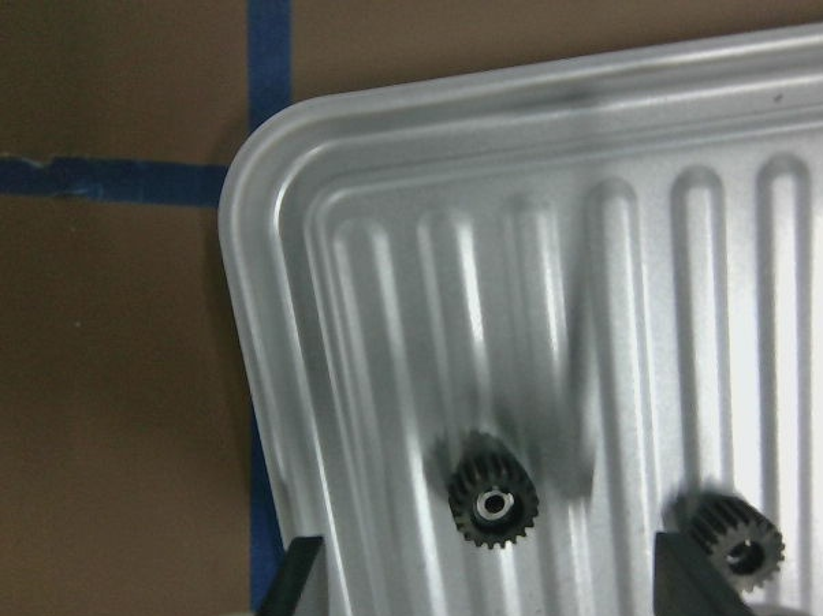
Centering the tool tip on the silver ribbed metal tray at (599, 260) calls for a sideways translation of 2.7 cm right.
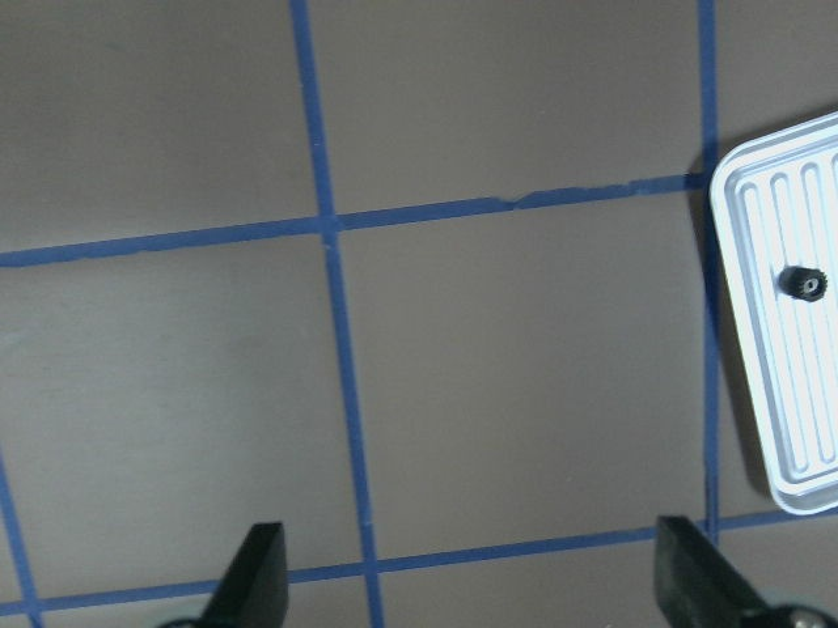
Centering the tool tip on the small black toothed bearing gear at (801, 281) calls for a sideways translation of 23.0 cm right.
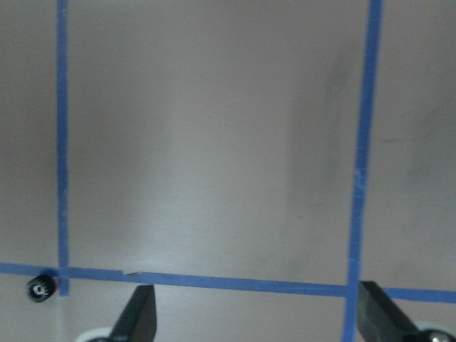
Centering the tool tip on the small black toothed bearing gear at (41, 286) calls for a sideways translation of 17.7 cm left.
